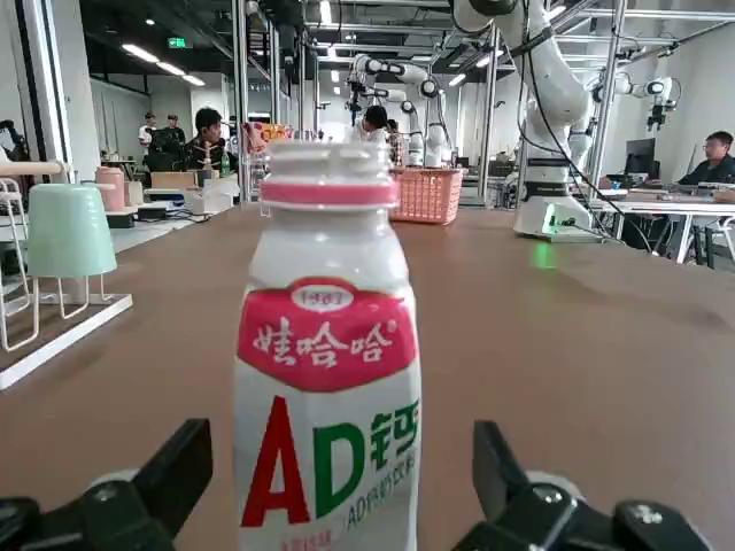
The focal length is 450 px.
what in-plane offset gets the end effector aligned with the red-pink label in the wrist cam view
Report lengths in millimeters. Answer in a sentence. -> Translate 3 millimeters to the left and 42 millimeters up.
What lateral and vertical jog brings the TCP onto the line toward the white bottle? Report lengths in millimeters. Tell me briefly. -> About 2 millimeters to the left and 32 millimeters up.
